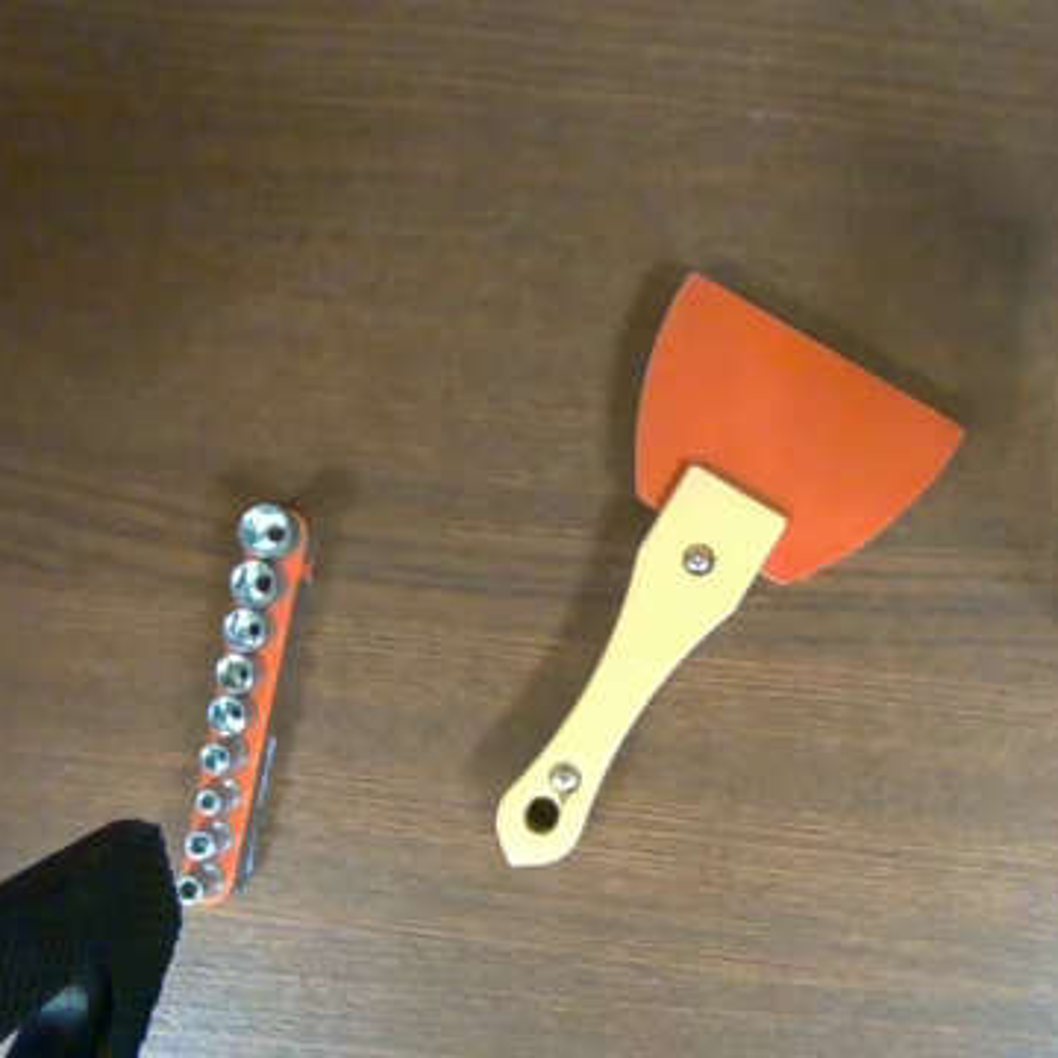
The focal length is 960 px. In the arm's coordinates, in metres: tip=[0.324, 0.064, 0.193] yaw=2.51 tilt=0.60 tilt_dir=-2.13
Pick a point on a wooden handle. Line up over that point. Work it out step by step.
Wooden handle: pixel (709, 542)
Spot straight below the gripper: (658, 734)
Offset right in the image: about 0.015 m
Offset up in the image: about 0.058 m
Image right, in the arm's axes = (cos(yaw), sin(yaw)) = (cos(2.51), sin(2.51)) = (-0.807, 0.590)
Image up, in the arm's axes = (-sin(yaw), cos(yaw)) = (-0.590, -0.807)
Move = offset right * image right + offset up * image up = 0.015 * (-0.807, 0.590) + 0.058 * (-0.590, -0.807) = (-0.046, -0.038) m
Target = tip + move = (0.324, 0.064) + (-0.046, -0.038) = (0.278, 0.026) m
Length of the move = sqrt((-0.046)^2 + (-0.038)^2) = 0.060 m
Lined up to begin with (within 0.02 m)? 0.060 >= 0.02, so no
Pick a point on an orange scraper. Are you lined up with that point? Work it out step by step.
Orange scraper: pixel (789, 454)
Spot straight below the gripper: (658, 734)
Offset right in the image: about 0.039 m
Offset up in the image: about 0.086 m
Image right, in the arm's axes = (cos(yaw), sin(yaw)) = (cos(2.51), sin(2.51)) = (-0.807, 0.590)
Image up, in the arm's axes = (-sin(yaw), cos(yaw)) = (-0.590, -0.807)
Move = offset right * image right + offset up * image up = 0.039 * (-0.807, 0.590) + 0.086 * (-0.590, -0.807) = (-0.082, -0.046) m
Target = tip + move = (0.324, 0.064) + (-0.082, -0.046) = (0.242, 0.018) m
Length of the move = sqrt((-0.082)^2 + (-0.046)^2) = 0.094 m
Lined up (within 0.02 m)? 0.094 >= 0.02, so no
